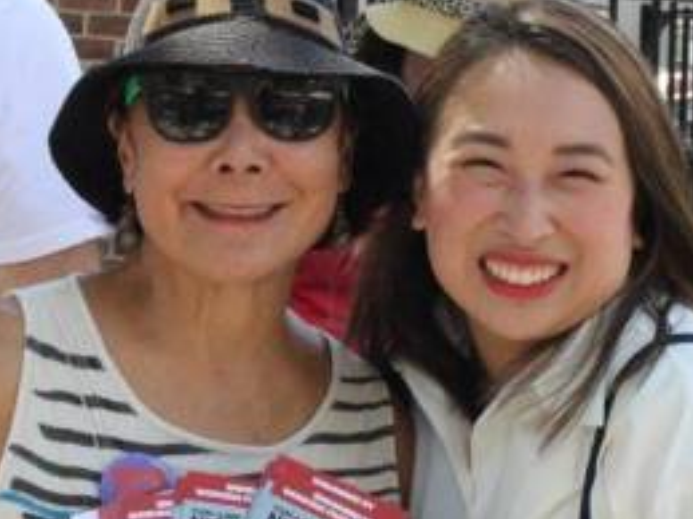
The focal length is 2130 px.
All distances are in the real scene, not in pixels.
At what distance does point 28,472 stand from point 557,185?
0.61 m

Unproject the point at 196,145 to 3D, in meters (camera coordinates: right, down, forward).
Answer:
(-0.15, -0.12, 2.17)

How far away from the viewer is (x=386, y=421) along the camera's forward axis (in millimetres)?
2293

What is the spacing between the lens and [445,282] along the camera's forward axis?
224cm

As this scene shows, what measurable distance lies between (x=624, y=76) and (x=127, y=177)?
53 cm

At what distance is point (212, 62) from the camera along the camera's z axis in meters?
2.12

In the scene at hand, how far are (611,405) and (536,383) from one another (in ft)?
0.32

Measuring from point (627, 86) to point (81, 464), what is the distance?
2.24ft

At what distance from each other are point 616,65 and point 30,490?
740 mm

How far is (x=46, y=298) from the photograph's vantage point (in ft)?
7.20

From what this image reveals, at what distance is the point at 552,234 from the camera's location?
7.07ft

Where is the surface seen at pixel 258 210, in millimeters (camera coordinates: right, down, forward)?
(-91, -51, 2189)

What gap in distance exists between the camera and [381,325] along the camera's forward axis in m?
2.41

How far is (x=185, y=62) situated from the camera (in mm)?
2137

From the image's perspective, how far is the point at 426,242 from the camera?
7.93 feet

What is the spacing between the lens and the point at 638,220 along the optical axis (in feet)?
7.40

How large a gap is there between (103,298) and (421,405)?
14.3 inches

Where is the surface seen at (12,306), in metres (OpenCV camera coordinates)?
(-0.34, 0.05, 2.18)
